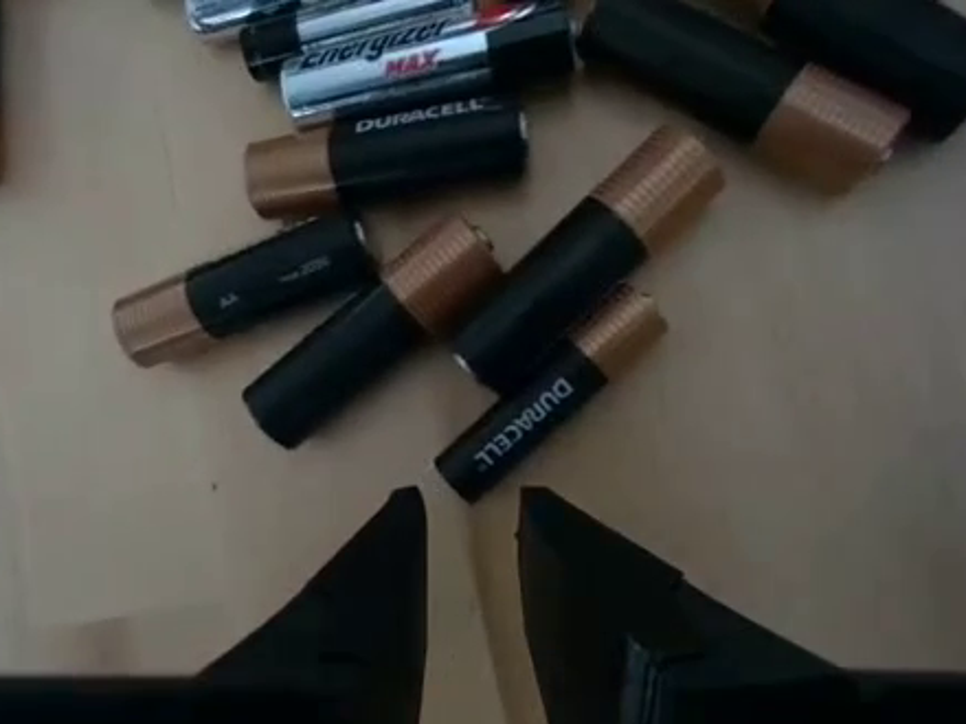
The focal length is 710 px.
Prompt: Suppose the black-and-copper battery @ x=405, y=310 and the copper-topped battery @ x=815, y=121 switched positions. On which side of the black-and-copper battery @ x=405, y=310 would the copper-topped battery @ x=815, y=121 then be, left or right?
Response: Left

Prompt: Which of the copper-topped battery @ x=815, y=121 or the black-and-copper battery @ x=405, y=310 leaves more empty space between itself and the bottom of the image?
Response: The copper-topped battery

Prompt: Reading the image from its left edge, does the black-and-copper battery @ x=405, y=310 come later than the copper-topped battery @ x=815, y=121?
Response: No

